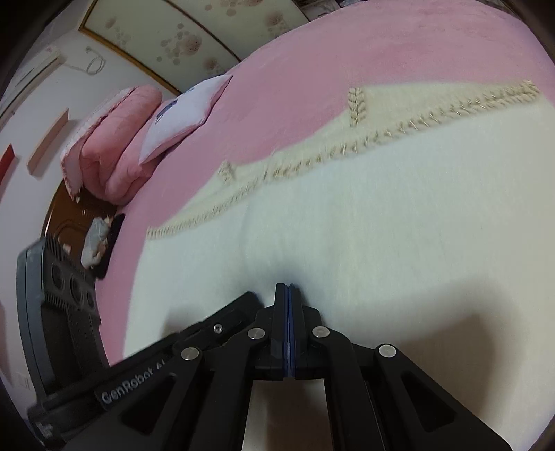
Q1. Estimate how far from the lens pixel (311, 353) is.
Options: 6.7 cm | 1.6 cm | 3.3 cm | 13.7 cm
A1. 6.7 cm

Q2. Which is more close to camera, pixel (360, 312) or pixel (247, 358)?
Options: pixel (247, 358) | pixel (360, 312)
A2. pixel (247, 358)

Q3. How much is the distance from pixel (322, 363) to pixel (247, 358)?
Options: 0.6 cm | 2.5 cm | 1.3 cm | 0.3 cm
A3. 2.5 cm

